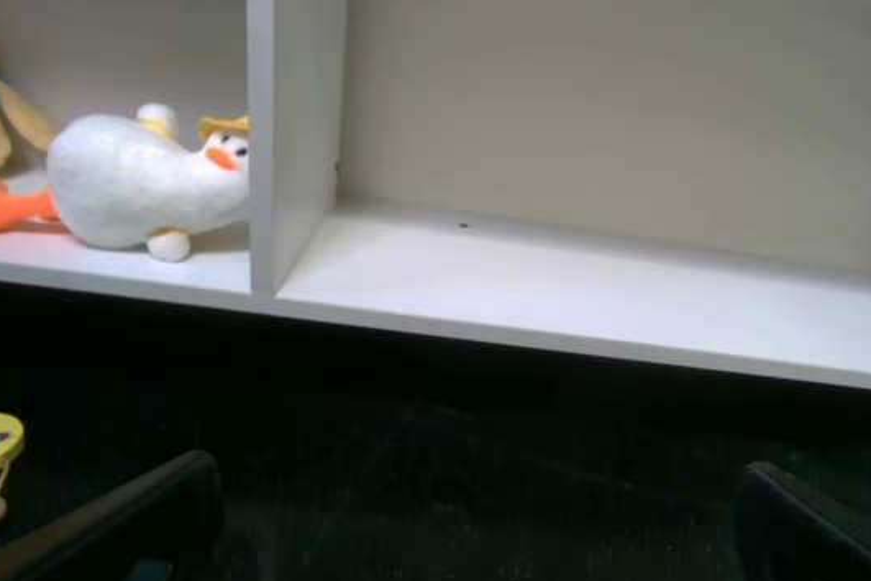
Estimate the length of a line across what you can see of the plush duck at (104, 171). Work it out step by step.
Actual size: about 7.2 cm
Opposite edges: (95, 245), (111, 118)
Size in the image = sqrt((111 - 95)^2 + (245 - 118)^2) = 128 px
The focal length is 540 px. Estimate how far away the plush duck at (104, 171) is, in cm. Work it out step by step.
Distance from the camera = focal length * actual size / size in the image = 540 * 7.2 / 128 = 30.4 cm
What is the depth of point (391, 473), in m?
0.32
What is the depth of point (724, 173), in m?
0.47
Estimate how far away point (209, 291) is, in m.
0.29
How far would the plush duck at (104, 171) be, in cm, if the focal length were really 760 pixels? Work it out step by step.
Distance from the camera = focal length * actual size / size in the image = 760 * 7.2 / 128 = 42.8 cm
